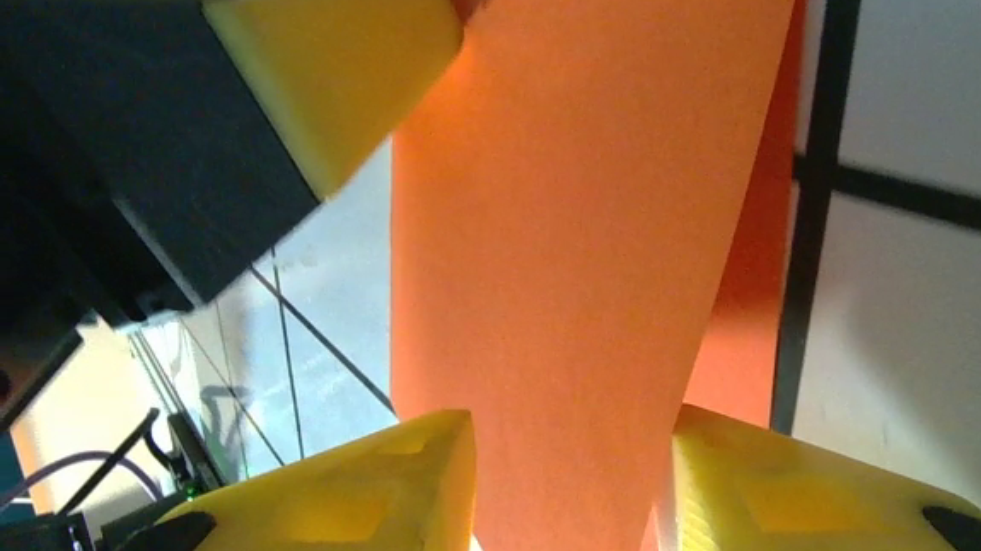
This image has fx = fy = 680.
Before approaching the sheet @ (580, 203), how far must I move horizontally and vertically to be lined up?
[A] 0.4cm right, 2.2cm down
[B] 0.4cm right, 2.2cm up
B
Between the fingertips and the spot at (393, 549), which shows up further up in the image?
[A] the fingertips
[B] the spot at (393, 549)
A
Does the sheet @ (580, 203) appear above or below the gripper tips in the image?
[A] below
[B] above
B
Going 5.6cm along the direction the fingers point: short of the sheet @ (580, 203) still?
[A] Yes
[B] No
B
